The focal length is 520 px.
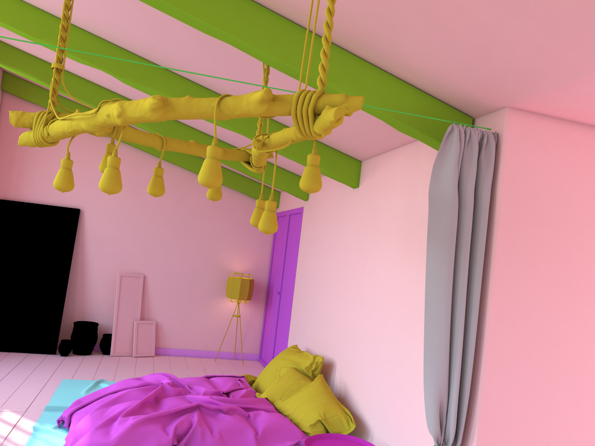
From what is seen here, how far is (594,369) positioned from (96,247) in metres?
7.08

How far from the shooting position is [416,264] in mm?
4094

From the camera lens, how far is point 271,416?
4.61m

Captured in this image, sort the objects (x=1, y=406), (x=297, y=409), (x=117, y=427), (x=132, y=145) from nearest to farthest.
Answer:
(x=117, y=427), (x=297, y=409), (x=1, y=406), (x=132, y=145)

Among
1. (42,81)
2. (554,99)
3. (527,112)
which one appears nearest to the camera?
(554,99)

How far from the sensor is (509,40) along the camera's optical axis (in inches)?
103

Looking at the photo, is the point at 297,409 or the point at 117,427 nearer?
the point at 117,427

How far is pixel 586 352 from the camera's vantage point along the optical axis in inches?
132

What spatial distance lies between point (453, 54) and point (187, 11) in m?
1.56

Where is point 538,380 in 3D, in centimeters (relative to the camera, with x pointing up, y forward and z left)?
(-96, 326, -152)

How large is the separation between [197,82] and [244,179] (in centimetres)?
380

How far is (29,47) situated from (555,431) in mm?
6461

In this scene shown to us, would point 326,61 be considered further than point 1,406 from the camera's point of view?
No

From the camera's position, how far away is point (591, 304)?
3.39 metres

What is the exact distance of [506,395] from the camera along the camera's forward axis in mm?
3192

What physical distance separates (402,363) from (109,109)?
2.94 m

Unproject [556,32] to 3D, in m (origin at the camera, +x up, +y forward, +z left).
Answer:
(0.92, 2.41, -1.21)

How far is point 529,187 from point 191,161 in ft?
20.3

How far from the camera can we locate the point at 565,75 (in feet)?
8.87

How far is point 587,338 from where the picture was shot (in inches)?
133

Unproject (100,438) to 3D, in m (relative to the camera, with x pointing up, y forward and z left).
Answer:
(-1.61, 3.96, 1.52)

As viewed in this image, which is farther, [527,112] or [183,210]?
[183,210]

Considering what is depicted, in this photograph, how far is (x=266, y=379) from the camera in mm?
5686
